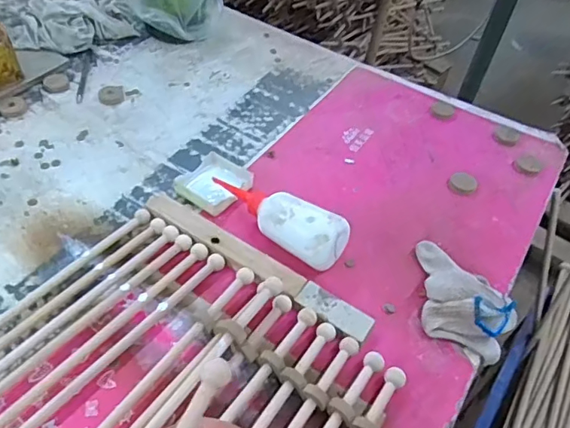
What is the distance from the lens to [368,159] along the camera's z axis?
0.712 meters

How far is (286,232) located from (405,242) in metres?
0.154

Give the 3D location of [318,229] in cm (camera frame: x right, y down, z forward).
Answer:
(3.5, 1.6, 54.1)

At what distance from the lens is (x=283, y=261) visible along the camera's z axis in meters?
0.587

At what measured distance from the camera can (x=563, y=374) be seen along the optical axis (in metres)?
0.751

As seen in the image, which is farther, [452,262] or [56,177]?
[56,177]

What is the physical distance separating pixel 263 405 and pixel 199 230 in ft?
0.684

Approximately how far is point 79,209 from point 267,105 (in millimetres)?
316

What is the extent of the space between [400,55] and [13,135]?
4.645ft

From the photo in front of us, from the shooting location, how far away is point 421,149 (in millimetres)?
730

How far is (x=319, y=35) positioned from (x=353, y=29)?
102 mm

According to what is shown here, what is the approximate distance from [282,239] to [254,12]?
1025 millimetres

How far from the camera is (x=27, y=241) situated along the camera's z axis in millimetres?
571

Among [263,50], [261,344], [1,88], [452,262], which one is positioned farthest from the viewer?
[263,50]

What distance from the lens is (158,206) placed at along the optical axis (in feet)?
1.957

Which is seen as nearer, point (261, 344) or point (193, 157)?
point (261, 344)

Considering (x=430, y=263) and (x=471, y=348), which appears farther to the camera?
(x=430, y=263)

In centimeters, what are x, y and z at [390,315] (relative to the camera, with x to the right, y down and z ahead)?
(11.1, 10.7, 54.4)

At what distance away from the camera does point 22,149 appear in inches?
26.34

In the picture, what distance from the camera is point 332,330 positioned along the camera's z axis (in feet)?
1.676

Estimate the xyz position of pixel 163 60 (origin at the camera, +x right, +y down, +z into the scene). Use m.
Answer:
(-0.194, -0.245, 0.825)

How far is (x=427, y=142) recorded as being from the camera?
2.436 ft

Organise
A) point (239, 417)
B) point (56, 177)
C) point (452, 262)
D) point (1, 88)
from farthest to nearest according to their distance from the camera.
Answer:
point (1, 88), point (56, 177), point (452, 262), point (239, 417)
